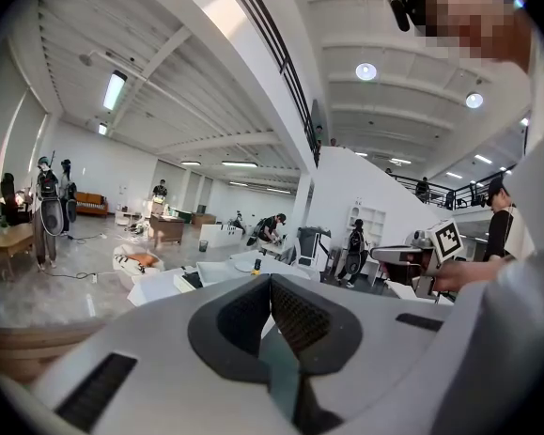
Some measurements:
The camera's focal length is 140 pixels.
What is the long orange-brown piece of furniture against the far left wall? A sofa
How far off is the surface at (x=278, y=102) from whoever took this picture? Answer in feet. Use a full sentence. Along the camera's viewing axis, the surface at (x=278, y=102) is 4.4 ft out.
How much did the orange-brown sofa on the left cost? I can't tell what the sofa cost, because the photo doesn't show its price.
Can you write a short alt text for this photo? Wide-angle view past a gripper into a bright, high-ceilinged indoor space with several people and pieces of furniture.
I'd like to know the distance between the surface at (x=324, y=161) and the distant table seen at (x=289, y=271). Answer in feet. Use a full sentence. The 3D distance between the surface at (x=324, y=161) and the distant table seen at (x=289, y=271) comes to 13.0 ft.
